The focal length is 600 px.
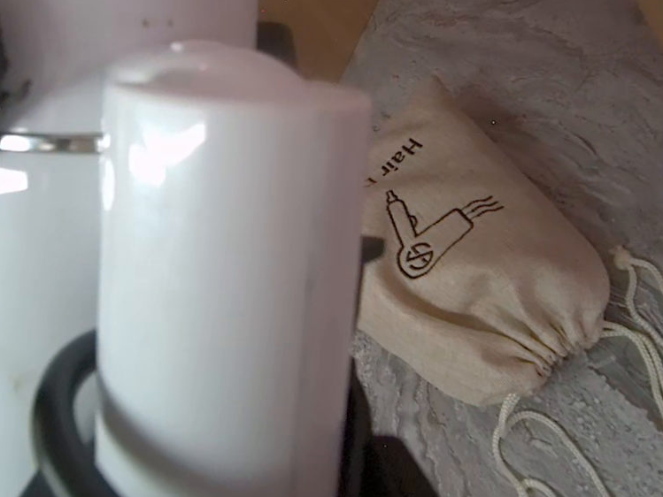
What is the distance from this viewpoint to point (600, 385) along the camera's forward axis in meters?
0.381

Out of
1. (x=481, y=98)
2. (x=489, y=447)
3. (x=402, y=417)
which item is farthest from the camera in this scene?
(x=481, y=98)

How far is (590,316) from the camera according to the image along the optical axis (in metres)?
0.367

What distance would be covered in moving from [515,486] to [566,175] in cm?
18.9

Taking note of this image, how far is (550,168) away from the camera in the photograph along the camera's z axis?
45.4 centimetres

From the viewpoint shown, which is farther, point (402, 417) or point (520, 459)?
point (402, 417)

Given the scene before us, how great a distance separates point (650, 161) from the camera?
0.412 meters

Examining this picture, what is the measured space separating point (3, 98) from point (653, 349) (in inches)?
14.45

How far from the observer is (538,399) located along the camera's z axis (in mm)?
397

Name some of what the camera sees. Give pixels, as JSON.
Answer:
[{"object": "folded handle", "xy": [223, 258]}]

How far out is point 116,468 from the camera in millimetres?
74

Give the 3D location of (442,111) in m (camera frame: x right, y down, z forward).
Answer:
(0.080, -0.099, 0.465)

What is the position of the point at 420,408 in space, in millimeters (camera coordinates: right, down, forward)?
(54, 95, 442)

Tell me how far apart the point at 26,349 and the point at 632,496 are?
337 millimetres

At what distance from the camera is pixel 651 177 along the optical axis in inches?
16.04

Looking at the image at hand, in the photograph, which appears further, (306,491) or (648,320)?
(648,320)

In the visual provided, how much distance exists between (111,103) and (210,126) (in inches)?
0.57

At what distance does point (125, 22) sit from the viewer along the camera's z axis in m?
0.079
